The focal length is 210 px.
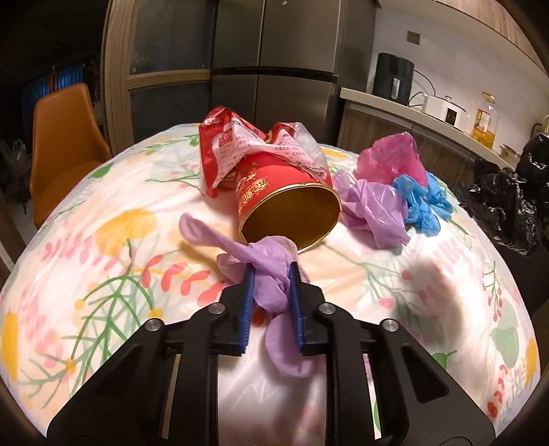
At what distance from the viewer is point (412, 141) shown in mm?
212

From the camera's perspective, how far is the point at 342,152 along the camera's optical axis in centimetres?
39.3

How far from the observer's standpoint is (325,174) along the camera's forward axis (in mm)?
190

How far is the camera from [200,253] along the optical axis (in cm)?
14.7

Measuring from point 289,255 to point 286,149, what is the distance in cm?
9.5

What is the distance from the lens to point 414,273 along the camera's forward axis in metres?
0.158

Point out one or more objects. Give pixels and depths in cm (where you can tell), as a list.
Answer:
- red snack wrapper (233, 144): 16.1 cm
- pink bag (387, 154): 23.9 cm
- blue glove (422, 202): 20.2 cm
- flowered tablecloth (102, 274): 11.2 cm
- black bag (507, 199)
- red paper cup (288, 202)

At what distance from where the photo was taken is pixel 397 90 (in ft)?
2.609

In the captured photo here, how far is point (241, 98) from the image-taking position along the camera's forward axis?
0.923 meters

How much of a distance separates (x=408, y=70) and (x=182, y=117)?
1.325 m

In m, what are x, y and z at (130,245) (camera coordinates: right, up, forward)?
(-0.114, -0.022, 0.140)

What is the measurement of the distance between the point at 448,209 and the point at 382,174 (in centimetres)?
15.9

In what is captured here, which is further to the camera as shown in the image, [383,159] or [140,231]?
[383,159]

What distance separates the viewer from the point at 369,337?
6.5 centimetres

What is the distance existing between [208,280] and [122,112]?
1025 millimetres

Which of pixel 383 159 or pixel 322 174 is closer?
pixel 322 174

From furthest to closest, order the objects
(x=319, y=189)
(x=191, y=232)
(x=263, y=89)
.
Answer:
(x=263, y=89)
(x=319, y=189)
(x=191, y=232)

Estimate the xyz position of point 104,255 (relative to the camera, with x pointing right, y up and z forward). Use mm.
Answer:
(-134, -29, 126)
